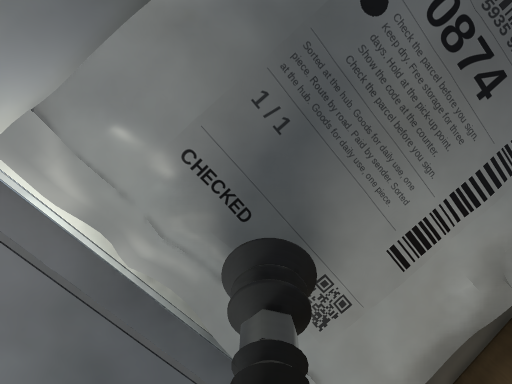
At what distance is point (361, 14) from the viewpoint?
14.5 cm

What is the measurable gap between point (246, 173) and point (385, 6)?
0.222ft

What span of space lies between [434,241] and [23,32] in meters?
0.153

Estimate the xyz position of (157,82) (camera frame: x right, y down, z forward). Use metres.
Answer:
(-0.029, -0.032, 0.139)

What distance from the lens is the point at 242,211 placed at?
155mm

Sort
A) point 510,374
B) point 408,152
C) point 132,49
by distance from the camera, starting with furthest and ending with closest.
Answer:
point 510,374 > point 408,152 > point 132,49

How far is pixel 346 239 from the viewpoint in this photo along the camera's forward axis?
0.164m

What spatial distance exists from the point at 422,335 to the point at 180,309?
94 millimetres

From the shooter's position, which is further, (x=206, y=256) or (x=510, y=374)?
(x=510, y=374)

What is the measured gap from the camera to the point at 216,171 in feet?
0.489

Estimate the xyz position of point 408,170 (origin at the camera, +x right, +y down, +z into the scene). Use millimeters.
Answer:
(52, -7, 162)

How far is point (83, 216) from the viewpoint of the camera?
14.9 centimetres

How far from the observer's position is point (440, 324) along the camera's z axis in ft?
0.605

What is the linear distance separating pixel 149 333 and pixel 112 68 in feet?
0.480

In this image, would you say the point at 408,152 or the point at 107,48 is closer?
the point at 107,48

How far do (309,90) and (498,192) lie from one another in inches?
3.22

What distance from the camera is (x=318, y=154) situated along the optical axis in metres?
0.154

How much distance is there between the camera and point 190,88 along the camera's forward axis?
5.55 inches

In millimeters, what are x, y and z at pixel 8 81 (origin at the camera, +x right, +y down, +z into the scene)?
(-75, -34, 143)

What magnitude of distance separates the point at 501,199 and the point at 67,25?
0.523 ft

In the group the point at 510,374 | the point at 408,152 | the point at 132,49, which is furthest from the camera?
the point at 510,374

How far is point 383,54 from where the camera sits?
150 mm

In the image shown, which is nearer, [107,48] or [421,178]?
[107,48]
